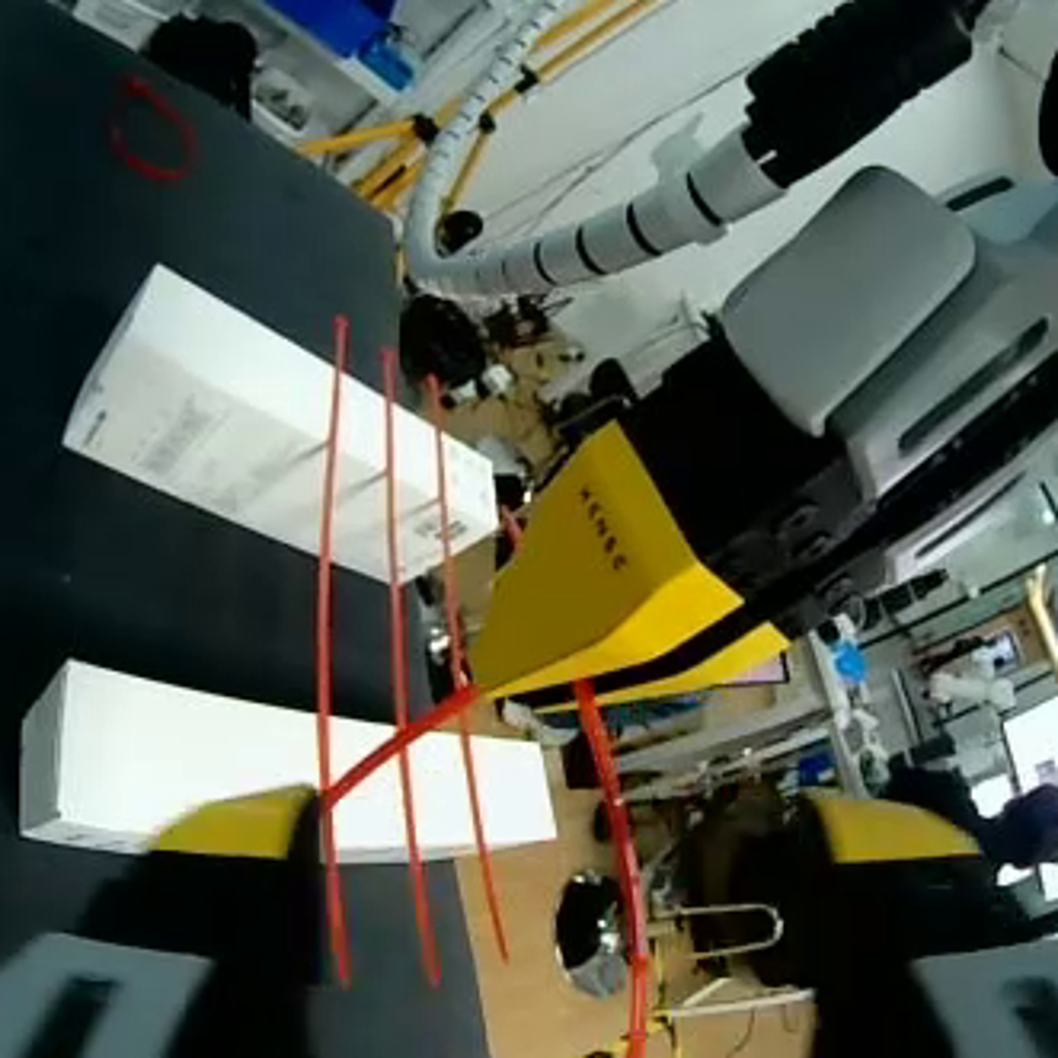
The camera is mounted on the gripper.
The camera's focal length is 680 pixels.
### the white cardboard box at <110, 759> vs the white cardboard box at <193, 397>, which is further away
white cardboard box at <193, 397>

